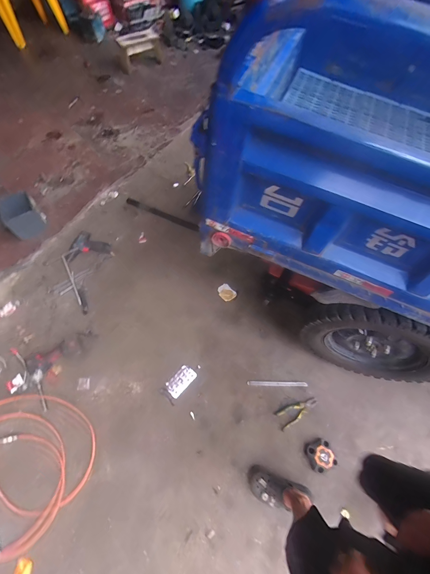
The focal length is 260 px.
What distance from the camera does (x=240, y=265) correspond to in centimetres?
130.8

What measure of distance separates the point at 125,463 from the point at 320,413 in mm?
842

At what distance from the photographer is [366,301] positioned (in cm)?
73.7

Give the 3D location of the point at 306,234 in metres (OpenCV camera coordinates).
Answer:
(0.227, -0.128, 0.638)

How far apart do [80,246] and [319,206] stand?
1203mm

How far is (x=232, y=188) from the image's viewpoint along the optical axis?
0.587 metres

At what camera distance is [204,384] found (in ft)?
3.833

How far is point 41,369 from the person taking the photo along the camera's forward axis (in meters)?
1.144

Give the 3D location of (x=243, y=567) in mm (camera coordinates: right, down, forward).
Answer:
(101, 979, 904)

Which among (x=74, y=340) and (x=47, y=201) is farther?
(x=47, y=201)

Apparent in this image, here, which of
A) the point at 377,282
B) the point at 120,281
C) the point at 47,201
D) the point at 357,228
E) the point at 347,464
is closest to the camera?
the point at 357,228

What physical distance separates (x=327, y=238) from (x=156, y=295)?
0.893 metres

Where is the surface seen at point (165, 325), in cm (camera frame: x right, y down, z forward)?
(-24.1, 18.7, 124.9)

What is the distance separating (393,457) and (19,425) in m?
1.560

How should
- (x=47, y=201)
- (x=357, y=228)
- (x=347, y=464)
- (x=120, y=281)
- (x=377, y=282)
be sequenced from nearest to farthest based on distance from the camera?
(x=357, y=228)
(x=377, y=282)
(x=347, y=464)
(x=120, y=281)
(x=47, y=201)

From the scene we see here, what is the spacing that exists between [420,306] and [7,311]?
1668 millimetres

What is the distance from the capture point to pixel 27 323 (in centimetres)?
125.7

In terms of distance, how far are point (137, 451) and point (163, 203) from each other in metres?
1.259

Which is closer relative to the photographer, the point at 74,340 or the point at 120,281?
the point at 74,340

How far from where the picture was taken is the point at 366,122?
94.9cm

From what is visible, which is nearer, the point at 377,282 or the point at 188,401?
the point at 377,282

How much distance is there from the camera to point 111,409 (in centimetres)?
113.9

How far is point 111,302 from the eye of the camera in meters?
1.301
